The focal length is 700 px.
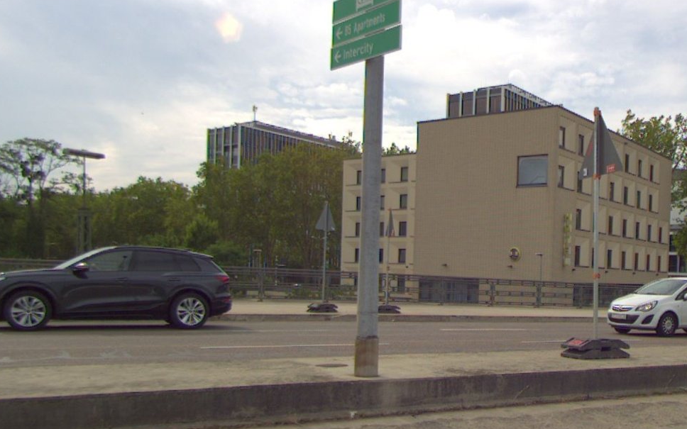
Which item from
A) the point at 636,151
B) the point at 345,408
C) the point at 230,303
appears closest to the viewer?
the point at 345,408

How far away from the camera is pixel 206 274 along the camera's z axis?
1544 cm

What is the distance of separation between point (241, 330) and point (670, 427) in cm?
950

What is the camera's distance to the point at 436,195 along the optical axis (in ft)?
185

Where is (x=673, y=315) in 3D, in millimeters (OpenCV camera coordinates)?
(8018, 2317, 15939)

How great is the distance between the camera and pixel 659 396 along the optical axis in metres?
6.79

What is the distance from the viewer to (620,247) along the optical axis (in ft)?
194

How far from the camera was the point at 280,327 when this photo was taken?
48.6 ft

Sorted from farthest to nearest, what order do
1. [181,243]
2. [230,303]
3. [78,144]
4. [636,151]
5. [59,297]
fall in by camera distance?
1. [181,243]
2. [636,151]
3. [78,144]
4. [230,303]
5. [59,297]

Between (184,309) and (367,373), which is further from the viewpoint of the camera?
(184,309)

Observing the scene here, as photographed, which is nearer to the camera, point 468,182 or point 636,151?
point 468,182

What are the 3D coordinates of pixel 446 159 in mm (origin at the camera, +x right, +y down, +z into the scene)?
(8256, -4234, 55861)

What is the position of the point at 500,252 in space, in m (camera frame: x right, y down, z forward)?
(11.82, 2.71, 51.73)

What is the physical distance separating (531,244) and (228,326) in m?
38.5

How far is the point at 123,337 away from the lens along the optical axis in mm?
12341

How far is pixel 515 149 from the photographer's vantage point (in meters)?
51.5

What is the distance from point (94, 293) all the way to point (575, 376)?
34.6ft

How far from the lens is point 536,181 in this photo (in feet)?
164

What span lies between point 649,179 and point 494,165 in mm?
21432

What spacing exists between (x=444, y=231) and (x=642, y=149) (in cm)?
2224

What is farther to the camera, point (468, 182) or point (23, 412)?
point (468, 182)

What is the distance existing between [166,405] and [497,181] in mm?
48798

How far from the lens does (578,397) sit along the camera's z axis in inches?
259
